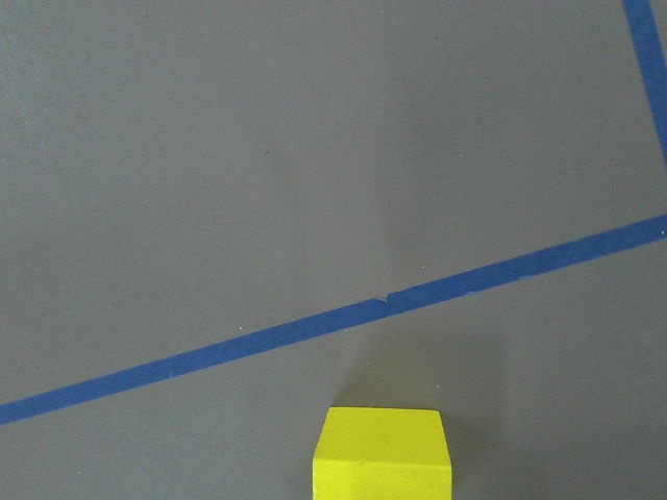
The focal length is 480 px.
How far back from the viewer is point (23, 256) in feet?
0.769

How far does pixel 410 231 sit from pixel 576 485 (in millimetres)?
137

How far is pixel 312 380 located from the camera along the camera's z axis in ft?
0.738

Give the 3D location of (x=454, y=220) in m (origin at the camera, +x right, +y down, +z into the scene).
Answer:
(0.053, -0.014, 0.211)

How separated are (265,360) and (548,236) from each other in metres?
0.138

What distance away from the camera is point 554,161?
0.204 metres

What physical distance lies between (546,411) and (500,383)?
0.024 metres

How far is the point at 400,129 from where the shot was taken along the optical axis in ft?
0.688

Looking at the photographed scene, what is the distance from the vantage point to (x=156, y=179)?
0.223 m

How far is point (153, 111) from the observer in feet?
0.723

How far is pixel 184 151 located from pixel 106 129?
0.039 meters

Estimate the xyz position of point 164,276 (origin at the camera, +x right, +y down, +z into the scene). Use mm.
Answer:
(-80, 11, 227)

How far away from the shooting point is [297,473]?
0.230 m

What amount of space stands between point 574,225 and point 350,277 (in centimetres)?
9.8

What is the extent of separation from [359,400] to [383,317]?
0.041m

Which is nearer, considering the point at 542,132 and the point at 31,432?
the point at 542,132

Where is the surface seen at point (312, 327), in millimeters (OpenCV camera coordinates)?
(-10, 35, 222)

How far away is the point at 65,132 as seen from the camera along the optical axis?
22.6 cm

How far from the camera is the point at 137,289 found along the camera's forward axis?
0.753 feet

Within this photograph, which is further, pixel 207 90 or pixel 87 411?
pixel 87 411

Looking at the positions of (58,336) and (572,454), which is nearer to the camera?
(572,454)
